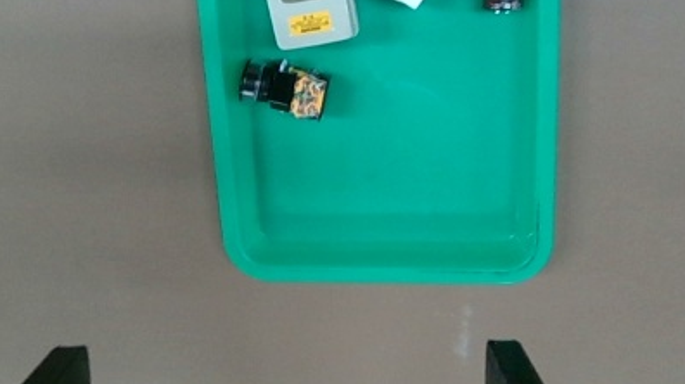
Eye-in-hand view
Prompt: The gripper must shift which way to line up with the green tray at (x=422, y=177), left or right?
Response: right

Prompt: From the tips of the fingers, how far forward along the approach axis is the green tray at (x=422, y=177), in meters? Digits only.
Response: 0.378

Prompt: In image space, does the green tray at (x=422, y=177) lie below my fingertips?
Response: no

